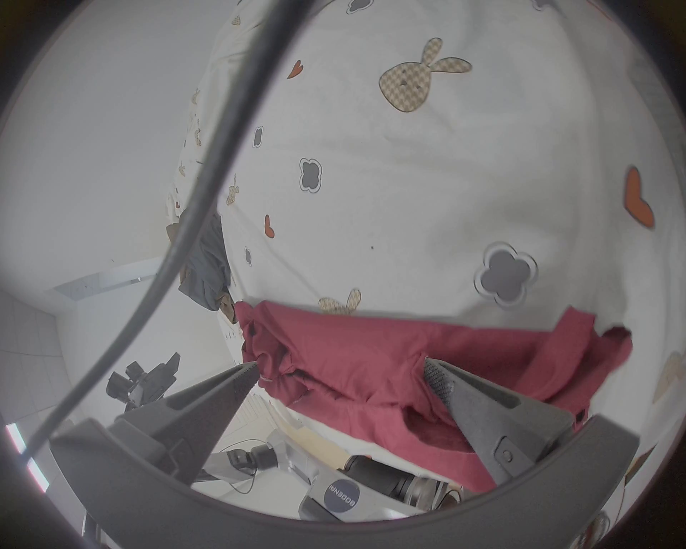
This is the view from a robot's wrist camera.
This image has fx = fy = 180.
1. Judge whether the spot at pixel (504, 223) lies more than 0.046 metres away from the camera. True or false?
True.
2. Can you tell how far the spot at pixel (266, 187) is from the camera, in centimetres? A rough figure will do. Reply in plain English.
From the lens, the spot at pixel (266, 187) is about 29 centimetres away.
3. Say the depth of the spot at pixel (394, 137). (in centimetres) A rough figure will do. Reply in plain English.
From where the picture was taken, the spot at pixel (394, 137) is about 14 centimetres away.
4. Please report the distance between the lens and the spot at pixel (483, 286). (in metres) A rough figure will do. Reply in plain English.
Measured from the camera, the spot at pixel (483, 286) is 0.12 metres away.
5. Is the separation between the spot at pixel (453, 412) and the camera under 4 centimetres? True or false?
False.
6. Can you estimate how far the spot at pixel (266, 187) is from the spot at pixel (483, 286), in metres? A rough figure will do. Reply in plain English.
A string stretched from the spot at pixel (483, 286) to the spot at pixel (266, 187) would measure 0.33 metres.
